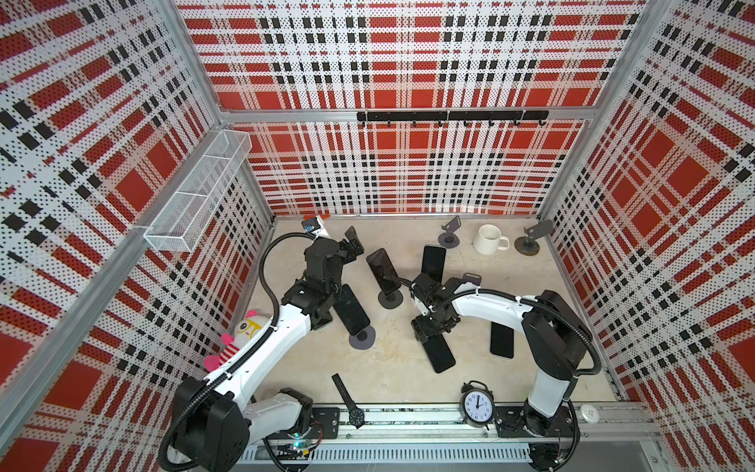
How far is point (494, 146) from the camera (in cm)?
103.3
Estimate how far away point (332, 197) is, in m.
1.217
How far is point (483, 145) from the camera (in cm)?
103.0
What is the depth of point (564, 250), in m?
1.134
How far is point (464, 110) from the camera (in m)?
0.894
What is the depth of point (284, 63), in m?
0.813
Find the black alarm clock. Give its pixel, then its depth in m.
(476, 404), 0.753 m
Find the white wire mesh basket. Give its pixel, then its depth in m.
(178, 226), 0.694 m
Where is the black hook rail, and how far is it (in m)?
(515, 116), 0.897 m
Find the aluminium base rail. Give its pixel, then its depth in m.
(335, 434), 0.731 m
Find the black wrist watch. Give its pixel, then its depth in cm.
(356, 415), 75.6 cm
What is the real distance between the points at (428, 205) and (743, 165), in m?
0.885
